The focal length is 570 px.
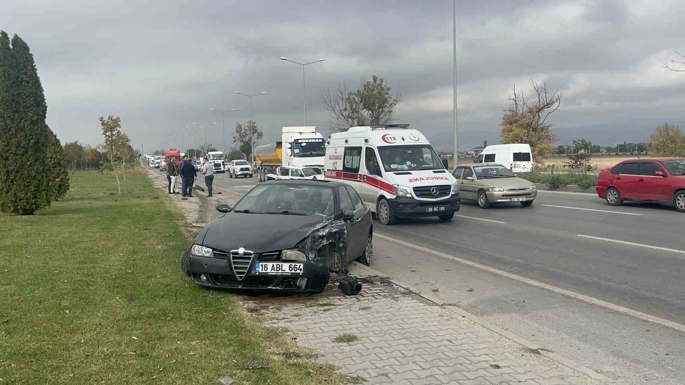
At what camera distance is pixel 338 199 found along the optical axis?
8.16 m

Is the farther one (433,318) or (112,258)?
(112,258)

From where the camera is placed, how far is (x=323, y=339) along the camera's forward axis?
512 centimetres

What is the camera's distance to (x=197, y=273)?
6.64m

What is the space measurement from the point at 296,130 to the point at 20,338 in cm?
3289

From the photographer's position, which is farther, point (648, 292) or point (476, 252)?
point (476, 252)

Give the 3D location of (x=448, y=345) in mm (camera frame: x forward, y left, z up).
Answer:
(4996, -938, -1349)

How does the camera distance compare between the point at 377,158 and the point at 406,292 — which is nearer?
the point at 406,292

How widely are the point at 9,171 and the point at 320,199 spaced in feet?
37.7

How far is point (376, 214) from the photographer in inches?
615

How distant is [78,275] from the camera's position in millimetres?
7359

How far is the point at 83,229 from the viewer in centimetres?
1225

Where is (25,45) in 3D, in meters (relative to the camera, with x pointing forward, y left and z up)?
(15.84, 8.88, 4.11)

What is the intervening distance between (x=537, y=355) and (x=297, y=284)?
2.77 meters

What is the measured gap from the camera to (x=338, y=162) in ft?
57.2

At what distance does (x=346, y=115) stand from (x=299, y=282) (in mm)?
43731

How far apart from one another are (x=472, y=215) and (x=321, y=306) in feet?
36.4

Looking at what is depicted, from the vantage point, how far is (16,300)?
5.93 m

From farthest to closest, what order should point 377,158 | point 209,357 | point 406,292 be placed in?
point 377,158 → point 406,292 → point 209,357

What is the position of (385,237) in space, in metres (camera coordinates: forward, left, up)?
(12.81, -0.96, -1.01)

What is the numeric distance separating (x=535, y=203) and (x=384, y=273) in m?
12.9

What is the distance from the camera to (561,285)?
780cm

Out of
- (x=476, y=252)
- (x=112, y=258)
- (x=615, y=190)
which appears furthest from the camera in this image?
(x=615, y=190)
